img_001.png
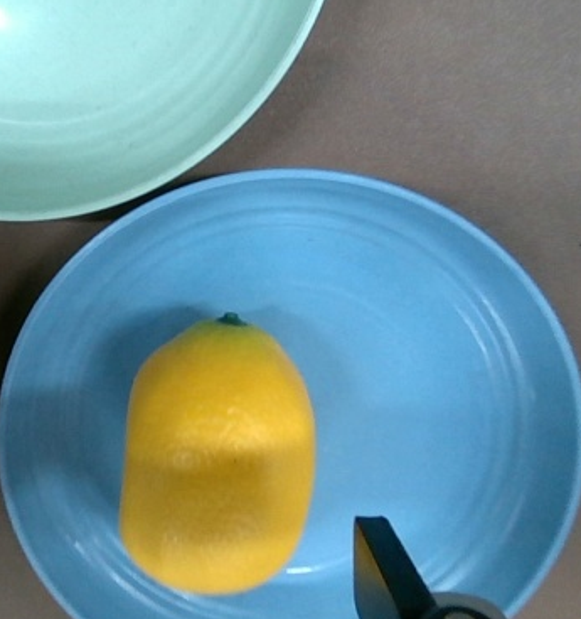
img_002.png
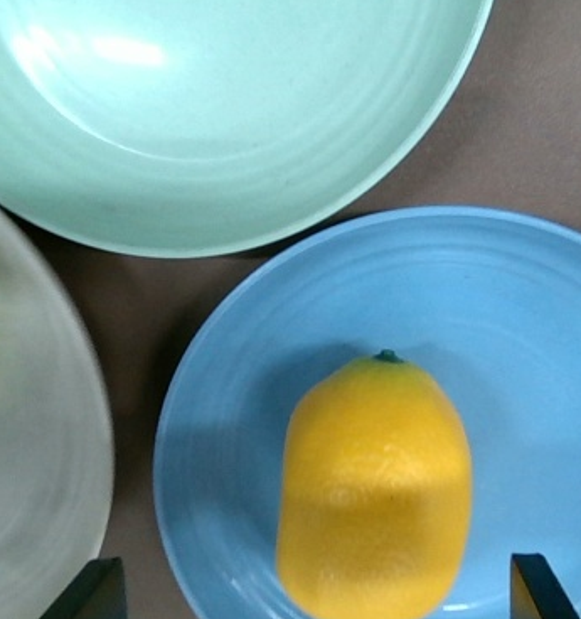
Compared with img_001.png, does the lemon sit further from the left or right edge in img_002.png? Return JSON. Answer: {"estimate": "left"}
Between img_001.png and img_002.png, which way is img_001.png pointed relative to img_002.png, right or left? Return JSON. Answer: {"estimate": "right"}
